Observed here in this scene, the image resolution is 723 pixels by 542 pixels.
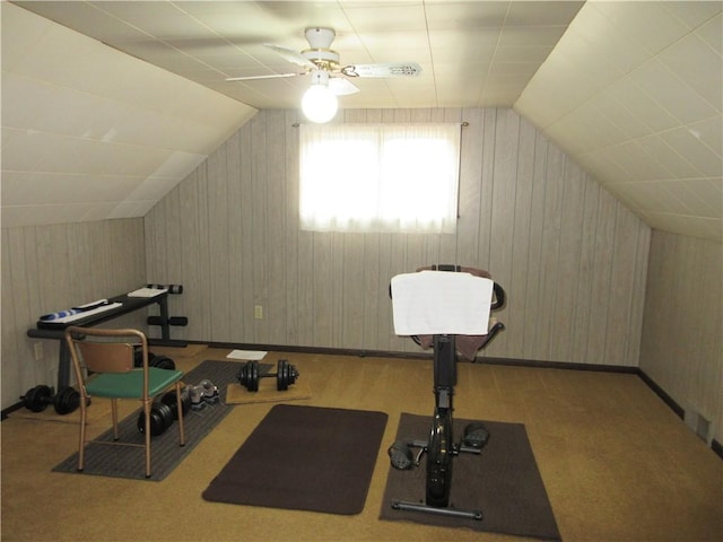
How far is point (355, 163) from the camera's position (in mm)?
4496

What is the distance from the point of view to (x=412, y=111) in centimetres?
447

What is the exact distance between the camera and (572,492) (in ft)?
8.75

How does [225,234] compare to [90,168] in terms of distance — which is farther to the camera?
[225,234]

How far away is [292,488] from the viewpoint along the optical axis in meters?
2.68

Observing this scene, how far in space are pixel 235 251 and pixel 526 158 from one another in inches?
106

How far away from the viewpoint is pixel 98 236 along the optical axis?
4316 millimetres

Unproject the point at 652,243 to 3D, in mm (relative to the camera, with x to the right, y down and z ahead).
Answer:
(2340, -223, 4238)

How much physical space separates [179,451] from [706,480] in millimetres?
2890

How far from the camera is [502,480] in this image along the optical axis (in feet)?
9.06

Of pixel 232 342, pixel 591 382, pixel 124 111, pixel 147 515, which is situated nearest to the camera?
pixel 147 515

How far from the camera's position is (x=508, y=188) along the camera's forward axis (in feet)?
14.5

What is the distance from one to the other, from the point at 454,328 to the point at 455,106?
8.80 ft

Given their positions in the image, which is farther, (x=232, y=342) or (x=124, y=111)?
(x=232, y=342)

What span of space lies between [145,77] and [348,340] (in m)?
2.74

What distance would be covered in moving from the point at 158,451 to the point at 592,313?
3.49 metres

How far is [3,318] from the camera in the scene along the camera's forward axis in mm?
3352

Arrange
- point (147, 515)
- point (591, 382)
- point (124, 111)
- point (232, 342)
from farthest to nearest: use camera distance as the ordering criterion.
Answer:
point (232, 342) → point (591, 382) → point (124, 111) → point (147, 515)

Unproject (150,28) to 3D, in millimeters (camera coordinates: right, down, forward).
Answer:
(-953, -1097, 2385)

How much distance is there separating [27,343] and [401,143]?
3.13m

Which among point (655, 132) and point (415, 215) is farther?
point (415, 215)

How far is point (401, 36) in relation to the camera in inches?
97.5

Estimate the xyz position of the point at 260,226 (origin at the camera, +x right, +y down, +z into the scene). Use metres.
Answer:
(-0.92, -0.41, 4.80)
